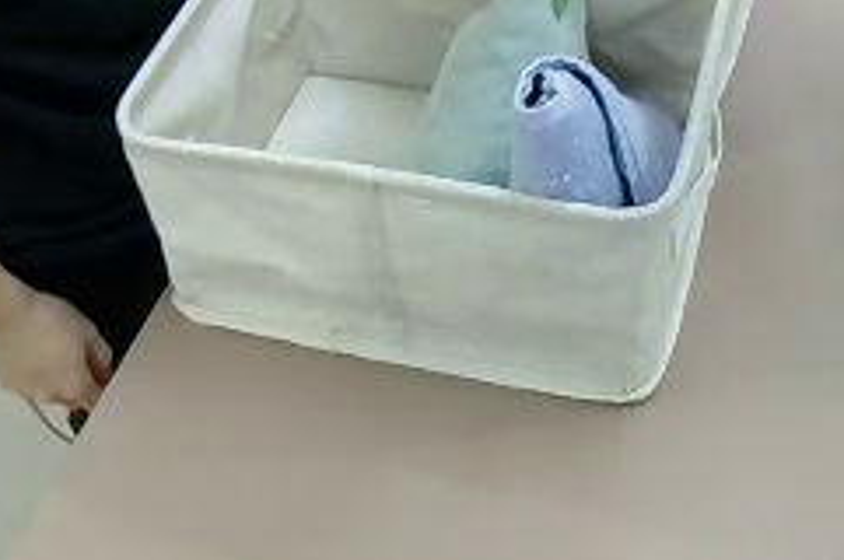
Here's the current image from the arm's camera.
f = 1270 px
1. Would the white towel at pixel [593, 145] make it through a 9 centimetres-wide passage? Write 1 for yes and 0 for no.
1
